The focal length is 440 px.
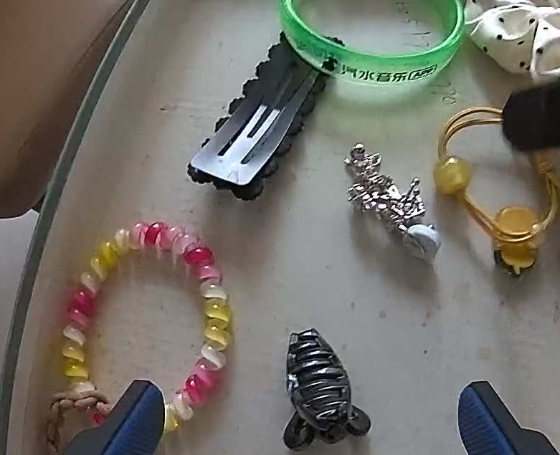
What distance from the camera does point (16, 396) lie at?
11.8 cm

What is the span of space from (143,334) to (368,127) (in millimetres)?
110

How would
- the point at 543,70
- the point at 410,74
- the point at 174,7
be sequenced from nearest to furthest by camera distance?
the point at 543,70 → the point at 410,74 → the point at 174,7

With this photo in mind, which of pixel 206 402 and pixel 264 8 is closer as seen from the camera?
pixel 206 402

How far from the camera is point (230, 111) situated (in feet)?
0.53

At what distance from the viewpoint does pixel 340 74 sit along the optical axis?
0.16 metres

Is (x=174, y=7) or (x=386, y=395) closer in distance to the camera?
(x=386, y=395)

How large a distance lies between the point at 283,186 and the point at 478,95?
8.8 cm

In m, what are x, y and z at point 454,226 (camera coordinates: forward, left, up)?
(0.146, -0.061, 0.001)

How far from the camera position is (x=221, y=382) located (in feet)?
0.46

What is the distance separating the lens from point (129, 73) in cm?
15.7

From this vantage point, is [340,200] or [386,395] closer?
[386,395]

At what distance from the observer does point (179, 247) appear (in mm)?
149

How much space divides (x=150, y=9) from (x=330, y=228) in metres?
0.11

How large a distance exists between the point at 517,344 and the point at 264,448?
93 millimetres

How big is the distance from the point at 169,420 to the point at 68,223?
0.07m

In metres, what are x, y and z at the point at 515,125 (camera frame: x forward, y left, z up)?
(0.114, -0.068, 0.031)

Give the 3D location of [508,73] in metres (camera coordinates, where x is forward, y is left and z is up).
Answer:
(0.162, -0.095, 0.068)

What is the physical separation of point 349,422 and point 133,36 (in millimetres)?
157

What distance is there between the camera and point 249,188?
5.54 inches

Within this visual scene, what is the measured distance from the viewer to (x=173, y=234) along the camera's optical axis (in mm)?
151

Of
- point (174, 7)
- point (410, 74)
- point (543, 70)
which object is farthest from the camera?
point (174, 7)

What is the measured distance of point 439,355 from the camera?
0.442ft
